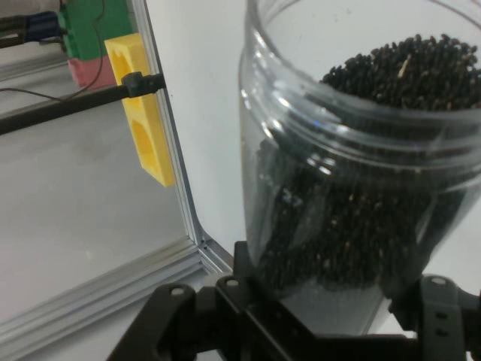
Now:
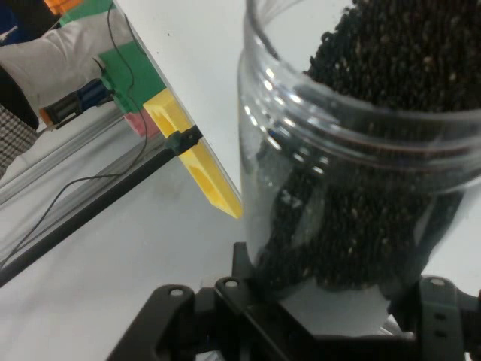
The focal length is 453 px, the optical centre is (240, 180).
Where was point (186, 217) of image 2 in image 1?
[106, 178]
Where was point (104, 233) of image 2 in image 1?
[9, 169]
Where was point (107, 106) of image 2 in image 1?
[51, 47]
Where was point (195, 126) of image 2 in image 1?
[159, 74]
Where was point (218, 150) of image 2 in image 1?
[176, 104]
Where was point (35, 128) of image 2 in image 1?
out of view
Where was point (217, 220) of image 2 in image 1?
[138, 189]
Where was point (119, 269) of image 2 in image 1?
[16, 209]
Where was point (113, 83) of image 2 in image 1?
[68, 22]
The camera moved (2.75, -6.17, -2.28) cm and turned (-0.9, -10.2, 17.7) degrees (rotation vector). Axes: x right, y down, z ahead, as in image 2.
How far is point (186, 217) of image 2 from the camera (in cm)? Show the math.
In image 1: (106, 178)
Lens distortion: small
With the camera's turn undone = (106, 178) rotated by (0.9, 10.2, -17.7) degrees = (193, 198)
Disparity in y = 198 - 217 = -19 px
Pixels from centre = 198 - 180 = 18 px
Depth = (focal length · move down - pixels from centre · move ahead) / disparity = (453 · (-6.17) - 18 · (-2.28)) / (-19) = (-2795.01 - (-41.04)) / (-19) = -2753.97 / (-19) = 144.9 cm
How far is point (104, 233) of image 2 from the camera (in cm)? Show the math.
In image 1: (9, 169)
Lens distortion: small
With the camera's turn undone = (9, 169) rotated by (0.9, 10.2, -17.7) degrees = (108, 217)
Disparity in y = 217 - 233 = -16 px
Pixels from centre = 217 - 180 = 37 px
Depth = (focal length · move down - pixels from centre · move ahead) / disparity = (453 · (-6.17) - 37 · (-2.28)) / (-16) = (-2795.01 - (-84.36)) / (-16) = -2710.65 / (-16) = 169.4 cm
